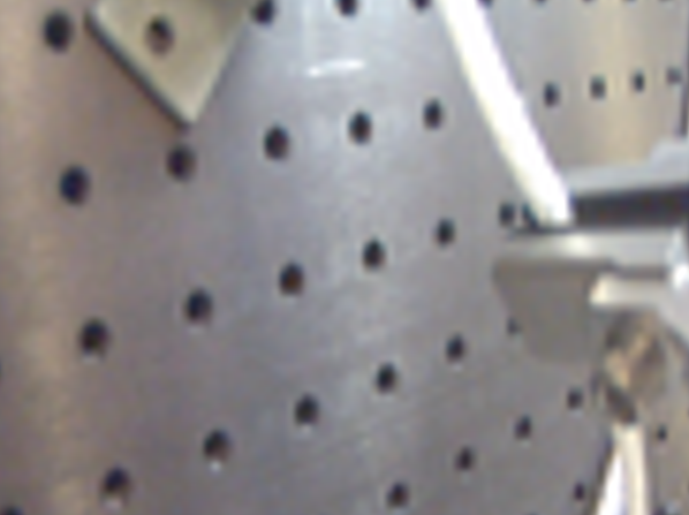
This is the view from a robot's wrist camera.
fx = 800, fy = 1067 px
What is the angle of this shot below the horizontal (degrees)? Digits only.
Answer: 55
